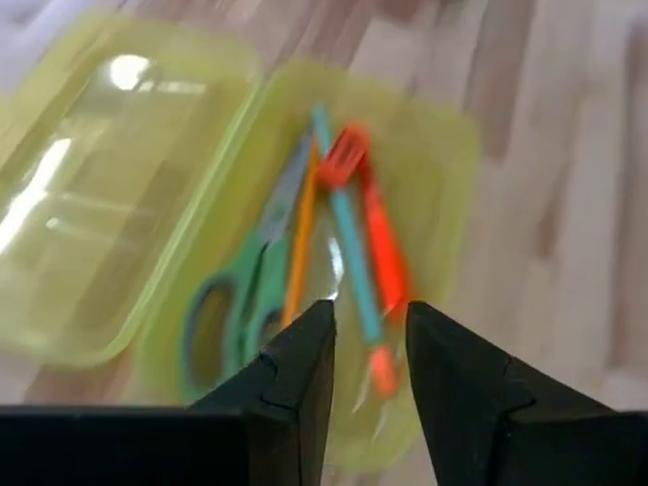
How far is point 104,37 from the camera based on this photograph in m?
0.317

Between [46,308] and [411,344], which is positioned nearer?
[411,344]

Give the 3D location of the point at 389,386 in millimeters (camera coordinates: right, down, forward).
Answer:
(36, 80, 240)

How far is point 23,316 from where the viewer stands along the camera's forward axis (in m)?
0.243

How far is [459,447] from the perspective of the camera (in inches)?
2.81

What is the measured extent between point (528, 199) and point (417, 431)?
0.176 meters

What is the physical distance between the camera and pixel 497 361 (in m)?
0.071

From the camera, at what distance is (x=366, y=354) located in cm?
25.1

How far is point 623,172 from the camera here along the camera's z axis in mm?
322

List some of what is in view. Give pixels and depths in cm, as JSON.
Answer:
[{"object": "red marker", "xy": [385, 277], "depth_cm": 26.0}, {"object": "scissors", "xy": [243, 284], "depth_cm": 25.0}]

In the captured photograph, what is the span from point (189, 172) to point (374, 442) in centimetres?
19.7

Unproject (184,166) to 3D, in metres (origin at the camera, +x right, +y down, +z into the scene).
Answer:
(-0.090, -0.049, 0.286)

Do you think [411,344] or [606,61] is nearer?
[411,344]

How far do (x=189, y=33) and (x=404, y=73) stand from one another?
16.4 centimetres

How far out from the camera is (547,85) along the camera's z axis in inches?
13.66

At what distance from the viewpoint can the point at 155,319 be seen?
248 millimetres

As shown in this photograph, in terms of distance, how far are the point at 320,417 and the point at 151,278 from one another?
207 millimetres

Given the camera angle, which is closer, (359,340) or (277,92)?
(359,340)
